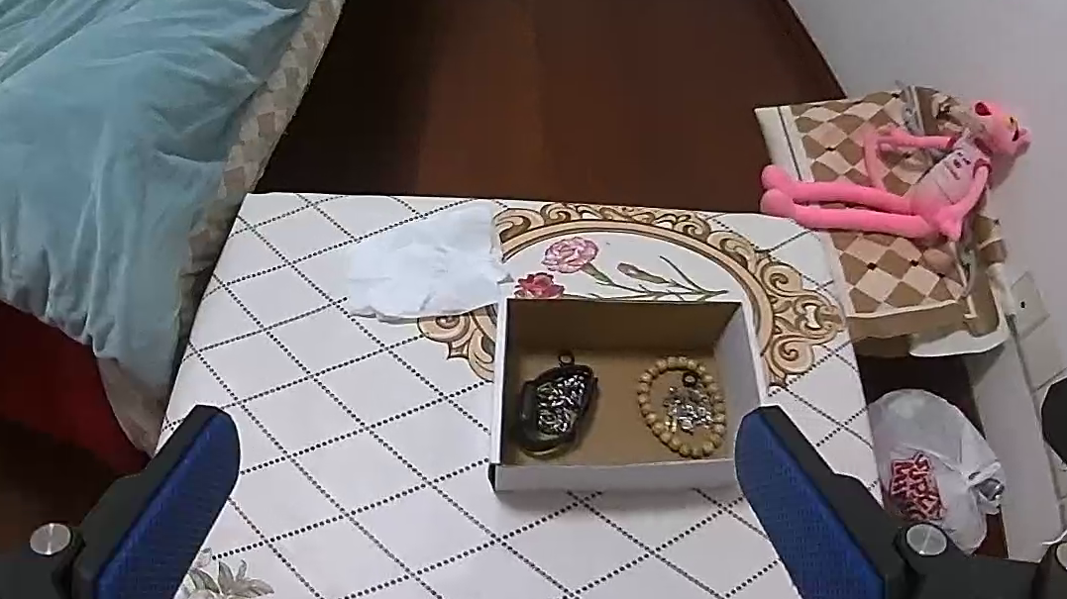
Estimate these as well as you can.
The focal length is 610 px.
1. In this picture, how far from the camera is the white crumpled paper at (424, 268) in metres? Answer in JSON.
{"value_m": 0.508}
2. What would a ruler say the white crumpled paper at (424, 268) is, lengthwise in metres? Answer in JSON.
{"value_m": 0.131}
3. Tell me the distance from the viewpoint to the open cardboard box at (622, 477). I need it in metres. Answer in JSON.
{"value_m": 0.360}
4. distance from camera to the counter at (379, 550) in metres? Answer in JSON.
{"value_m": 0.372}
